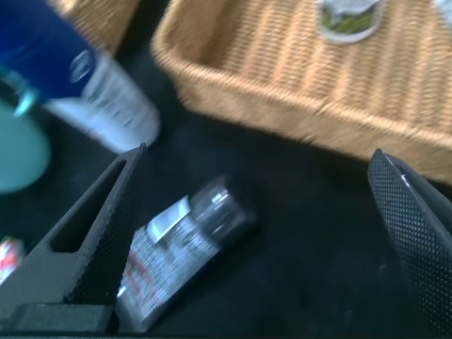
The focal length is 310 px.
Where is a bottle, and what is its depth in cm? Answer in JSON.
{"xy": [25, 38], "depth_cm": 14.4}
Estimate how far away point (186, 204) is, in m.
0.220
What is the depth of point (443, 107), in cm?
25.0
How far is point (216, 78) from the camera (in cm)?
20.9
